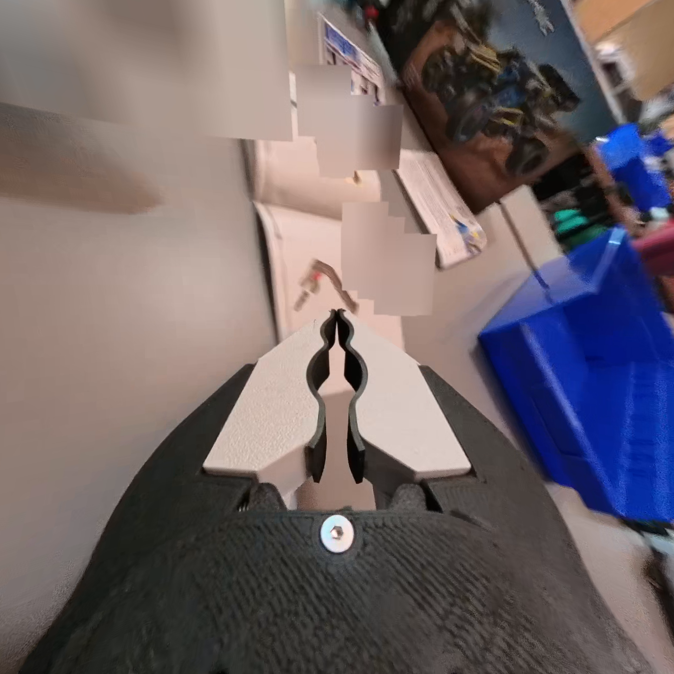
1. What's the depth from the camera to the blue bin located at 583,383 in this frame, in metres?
0.423m.
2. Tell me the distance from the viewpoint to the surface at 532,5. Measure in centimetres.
24.8cm.
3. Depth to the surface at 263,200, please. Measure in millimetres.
189mm.
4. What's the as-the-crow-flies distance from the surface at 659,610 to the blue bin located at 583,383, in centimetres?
36.6cm.
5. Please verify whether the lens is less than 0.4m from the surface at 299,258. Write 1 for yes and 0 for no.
1
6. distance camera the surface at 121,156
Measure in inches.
5.9in.
